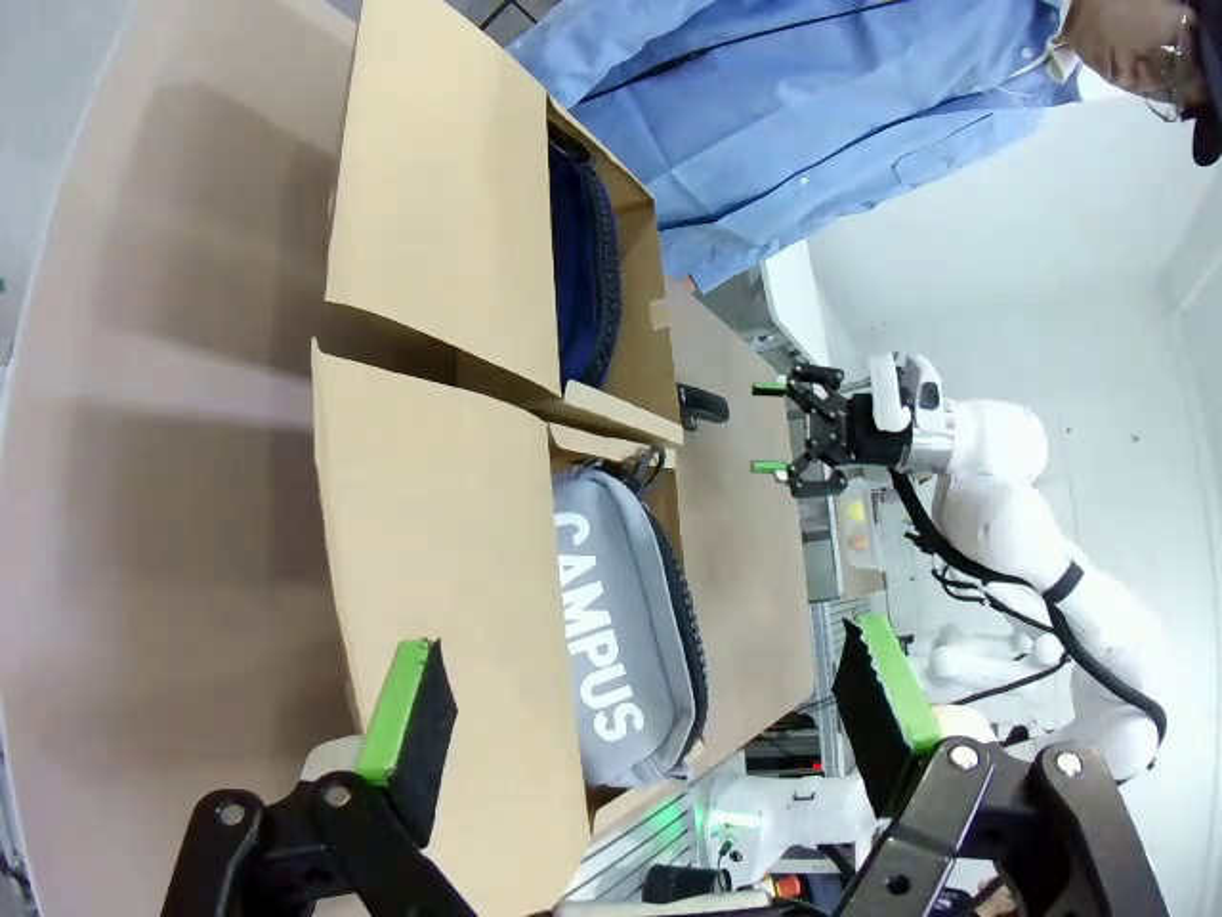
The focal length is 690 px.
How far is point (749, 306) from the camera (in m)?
1.57
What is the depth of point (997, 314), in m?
3.01
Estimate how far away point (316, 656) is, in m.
0.32
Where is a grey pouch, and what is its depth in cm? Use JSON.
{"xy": [613, 621], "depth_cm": 40.6}
